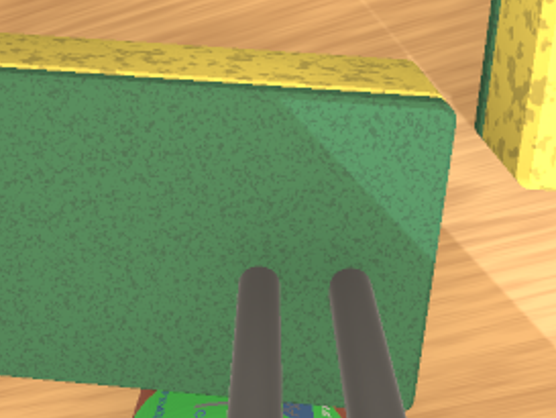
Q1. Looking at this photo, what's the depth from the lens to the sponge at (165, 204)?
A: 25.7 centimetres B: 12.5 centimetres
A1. B

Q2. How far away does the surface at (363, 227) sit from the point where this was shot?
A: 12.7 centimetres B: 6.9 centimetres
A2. A

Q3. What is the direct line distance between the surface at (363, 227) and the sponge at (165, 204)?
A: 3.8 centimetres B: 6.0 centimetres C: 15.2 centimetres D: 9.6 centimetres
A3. A

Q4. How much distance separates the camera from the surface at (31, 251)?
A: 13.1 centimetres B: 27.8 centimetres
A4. A

